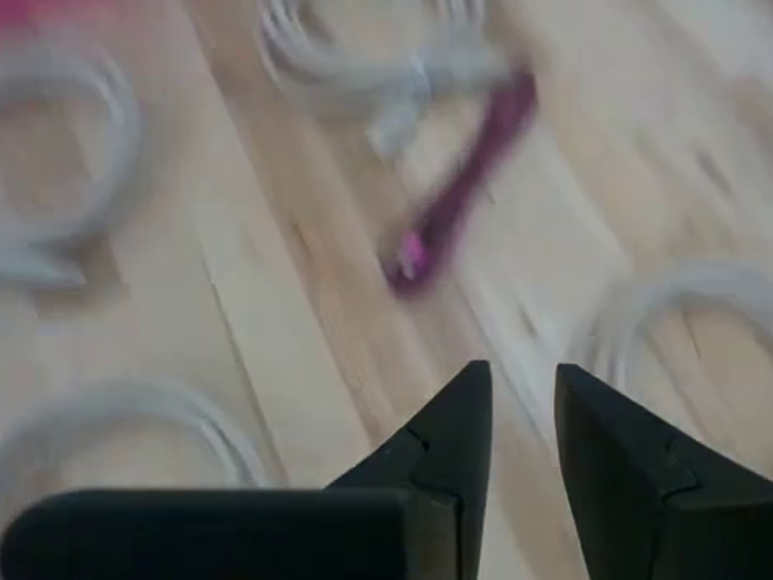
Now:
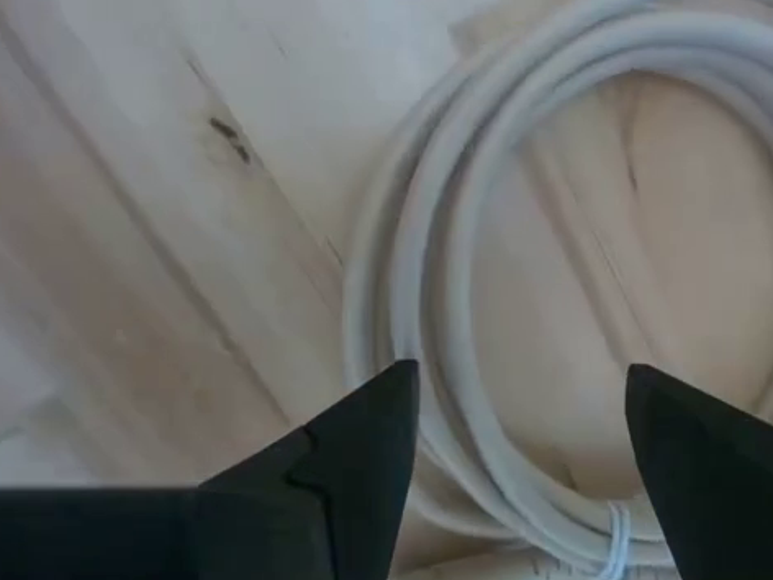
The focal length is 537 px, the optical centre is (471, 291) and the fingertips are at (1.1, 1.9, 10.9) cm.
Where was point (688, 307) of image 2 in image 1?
[738, 405]
